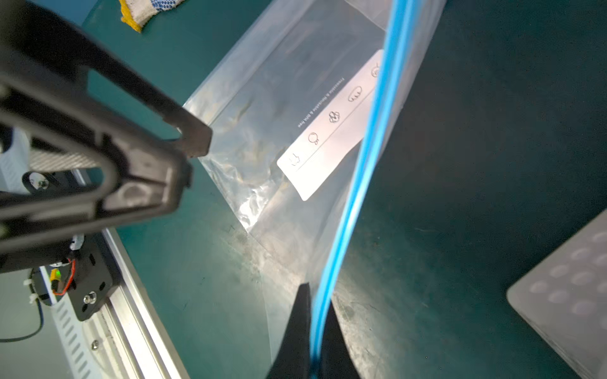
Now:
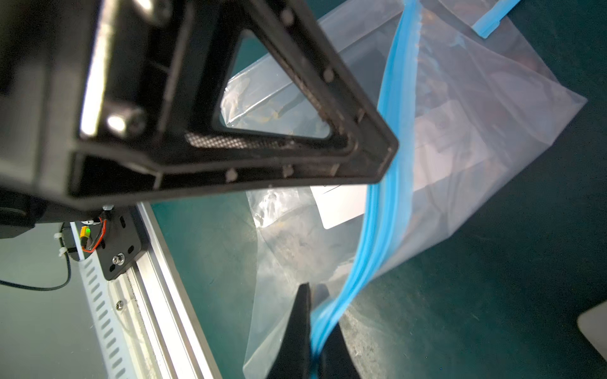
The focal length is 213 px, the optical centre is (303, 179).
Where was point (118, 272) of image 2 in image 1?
[91, 311]
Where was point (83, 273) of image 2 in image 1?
[56, 317]
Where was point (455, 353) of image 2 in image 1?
[410, 341]
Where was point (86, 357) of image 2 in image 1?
out of view
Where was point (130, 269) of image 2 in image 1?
[104, 306]
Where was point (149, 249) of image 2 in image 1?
[121, 283]
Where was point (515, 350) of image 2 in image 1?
[460, 329]
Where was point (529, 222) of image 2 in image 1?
[460, 210]
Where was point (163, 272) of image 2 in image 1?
[137, 304]
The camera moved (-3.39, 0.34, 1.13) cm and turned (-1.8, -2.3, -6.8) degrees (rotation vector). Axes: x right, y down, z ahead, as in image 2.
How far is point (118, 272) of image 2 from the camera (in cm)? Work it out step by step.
In image 1: (91, 311)
Lens distortion: small, but non-square pixels can throw off triangulation
Estimated depth ≈ 26.0 cm
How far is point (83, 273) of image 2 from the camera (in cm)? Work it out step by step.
In image 1: (56, 317)
Lens distortion: small, but non-square pixels can throw off triangulation
Estimated depth ≈ 28.9 cm
